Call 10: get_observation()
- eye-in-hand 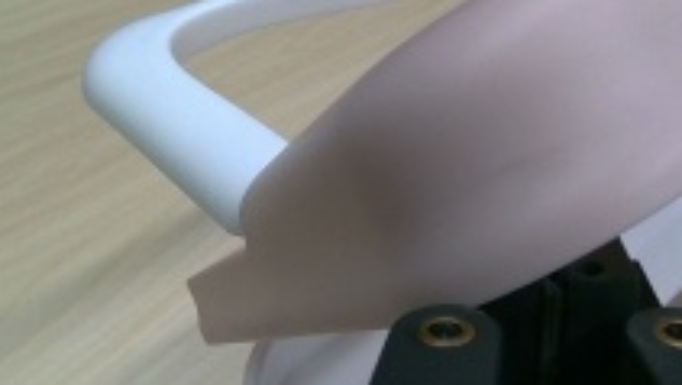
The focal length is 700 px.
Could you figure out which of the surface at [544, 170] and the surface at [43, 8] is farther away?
The surface at [43, 8].
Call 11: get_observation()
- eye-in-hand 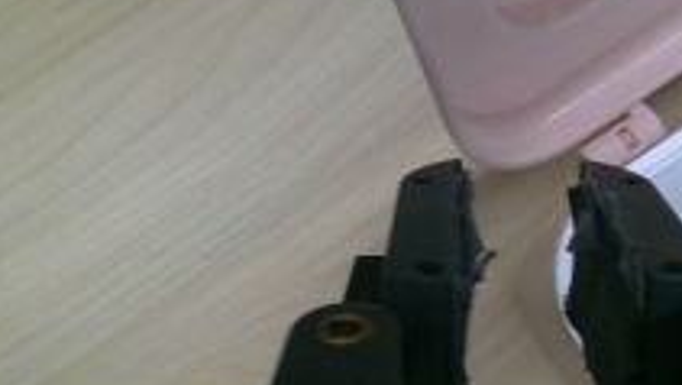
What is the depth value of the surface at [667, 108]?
27.9 centimetres.
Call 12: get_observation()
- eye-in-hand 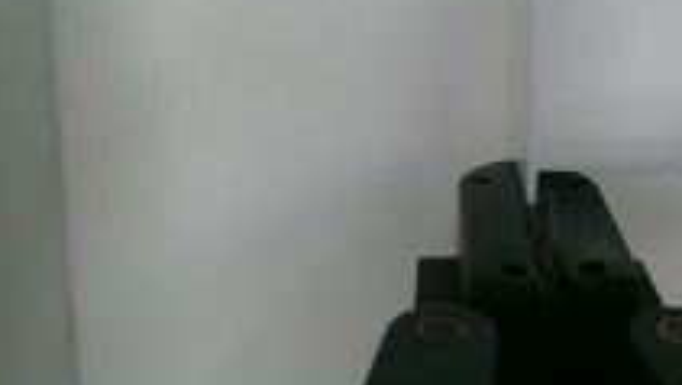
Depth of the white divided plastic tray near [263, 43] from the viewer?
17.2 centimetres.
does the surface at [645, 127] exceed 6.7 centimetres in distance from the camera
Yep.
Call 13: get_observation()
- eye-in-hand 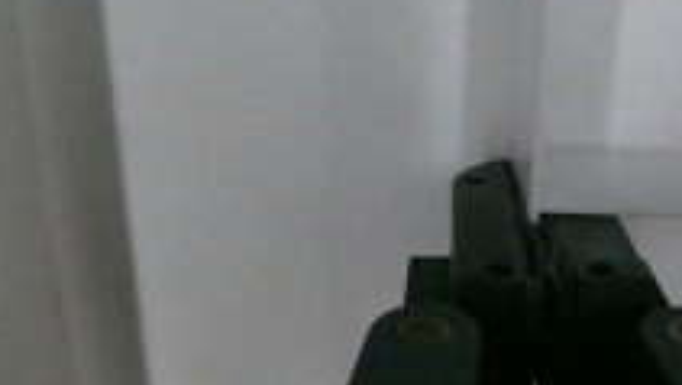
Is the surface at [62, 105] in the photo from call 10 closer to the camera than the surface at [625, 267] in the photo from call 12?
Nope.
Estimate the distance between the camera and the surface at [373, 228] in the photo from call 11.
28.9 centimetres.
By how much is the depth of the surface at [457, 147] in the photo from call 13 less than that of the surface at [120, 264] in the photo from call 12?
7.6 centimetres.
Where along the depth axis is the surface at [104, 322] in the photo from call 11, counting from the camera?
29.9 centimetres.
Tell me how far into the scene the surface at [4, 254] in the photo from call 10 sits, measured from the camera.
36.3 centimetres.
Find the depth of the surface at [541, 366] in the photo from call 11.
27.0 centimetres.
